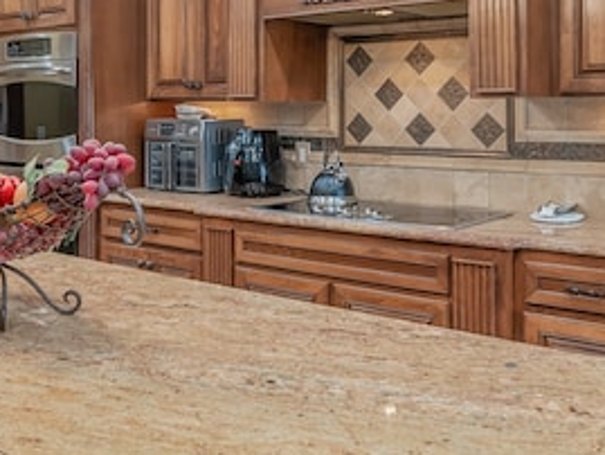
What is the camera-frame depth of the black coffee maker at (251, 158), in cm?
376.0
